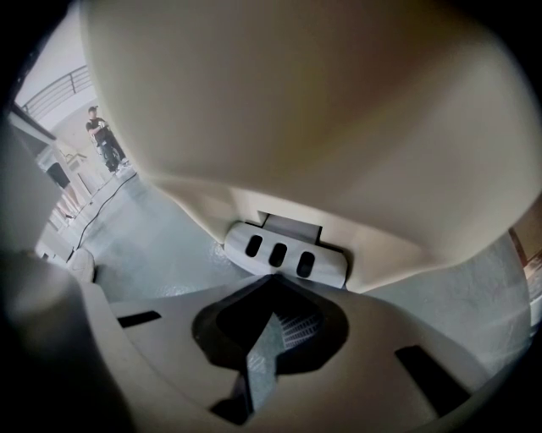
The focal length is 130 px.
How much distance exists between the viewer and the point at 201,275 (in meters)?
0.128

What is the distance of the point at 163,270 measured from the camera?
0.435ft

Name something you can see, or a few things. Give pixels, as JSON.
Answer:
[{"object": "grey slotted pedal", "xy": [286, 253]}]
